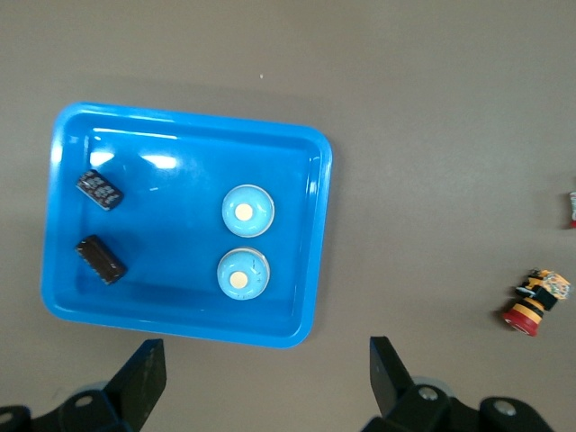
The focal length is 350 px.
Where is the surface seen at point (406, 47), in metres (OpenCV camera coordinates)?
(0.141, -0.207, 0.420)

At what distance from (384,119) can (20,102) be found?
46.0 centimetres

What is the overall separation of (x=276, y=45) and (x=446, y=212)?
29.4 centimetres

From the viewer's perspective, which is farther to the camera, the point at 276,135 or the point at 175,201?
the point at 175,201

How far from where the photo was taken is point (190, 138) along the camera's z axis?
0.431 meters

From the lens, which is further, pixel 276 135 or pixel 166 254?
pixel 166 254

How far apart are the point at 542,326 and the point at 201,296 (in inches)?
17.07

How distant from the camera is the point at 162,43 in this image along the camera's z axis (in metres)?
0.428

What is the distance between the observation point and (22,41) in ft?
1.423

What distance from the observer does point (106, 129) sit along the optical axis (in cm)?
42.9

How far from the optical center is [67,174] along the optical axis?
1.347 ft

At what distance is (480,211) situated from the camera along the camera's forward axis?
16.92 inches

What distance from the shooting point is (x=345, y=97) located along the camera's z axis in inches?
16.75

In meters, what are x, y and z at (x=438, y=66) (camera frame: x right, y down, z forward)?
(0.181, -0.184, 0.421)

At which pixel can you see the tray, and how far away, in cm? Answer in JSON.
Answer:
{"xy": [180, 117], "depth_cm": 39.7}

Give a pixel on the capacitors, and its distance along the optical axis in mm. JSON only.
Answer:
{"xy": [100, 191], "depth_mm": 410}

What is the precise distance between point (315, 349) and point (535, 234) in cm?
31.2

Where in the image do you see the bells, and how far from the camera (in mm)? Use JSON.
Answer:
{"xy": [247, 211], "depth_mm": 391}

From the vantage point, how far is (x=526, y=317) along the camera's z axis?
0.404 m
